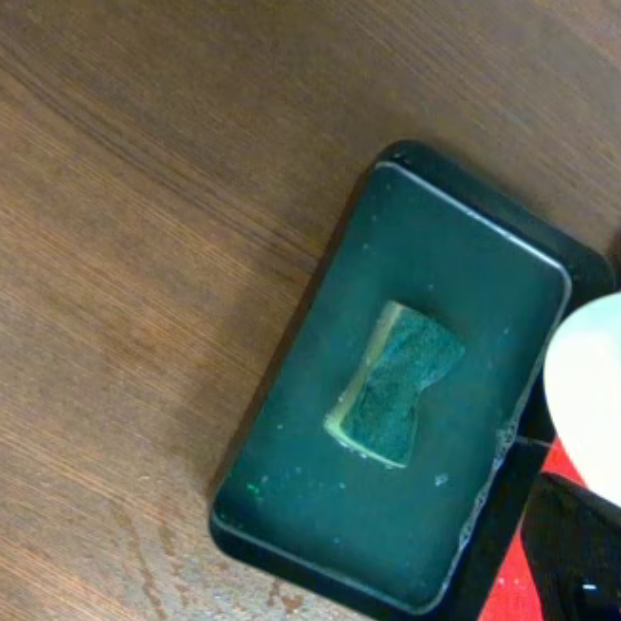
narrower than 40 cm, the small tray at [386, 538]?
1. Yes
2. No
1
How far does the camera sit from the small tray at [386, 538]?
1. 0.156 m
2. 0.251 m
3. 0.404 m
3
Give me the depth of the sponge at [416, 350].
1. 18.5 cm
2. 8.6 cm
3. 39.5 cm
3
